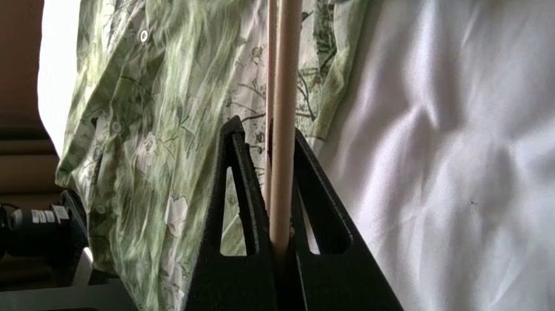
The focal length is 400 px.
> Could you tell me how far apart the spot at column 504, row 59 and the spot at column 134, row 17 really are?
Roughly 13.7 in.
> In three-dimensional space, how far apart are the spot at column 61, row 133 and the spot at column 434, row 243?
Roughly 27.7 in.
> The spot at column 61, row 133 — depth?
Roughly 27.4 in.
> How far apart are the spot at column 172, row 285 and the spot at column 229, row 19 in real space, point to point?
Roughly 9.1 in.
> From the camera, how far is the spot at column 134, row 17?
Roughly 15.5 in.
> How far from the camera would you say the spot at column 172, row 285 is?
Roughly 13.8 in.
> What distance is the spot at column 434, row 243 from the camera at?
Roughly 6.8 in.
